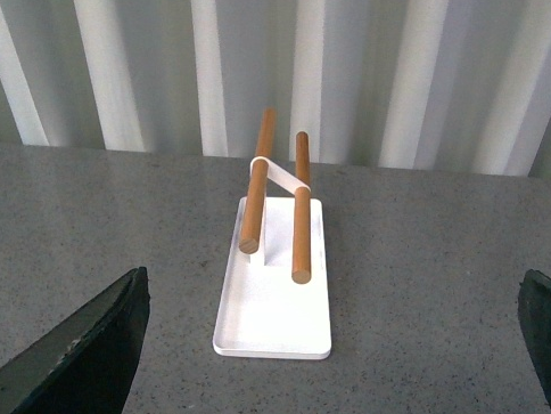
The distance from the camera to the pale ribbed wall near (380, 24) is sixty-one centimetres.
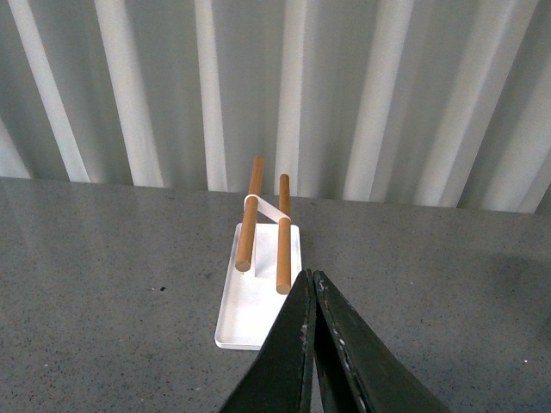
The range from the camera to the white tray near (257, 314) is forty-four centimetres.
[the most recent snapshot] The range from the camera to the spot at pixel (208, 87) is fifty-nine centimetres.
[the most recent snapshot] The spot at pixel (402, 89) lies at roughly fifty-eight centimetres from the camera.
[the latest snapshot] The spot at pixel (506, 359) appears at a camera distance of forty centimetres.
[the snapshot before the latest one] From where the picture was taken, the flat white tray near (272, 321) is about forty-four centimetres away.
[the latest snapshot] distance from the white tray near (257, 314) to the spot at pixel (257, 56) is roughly forty-three centimetres
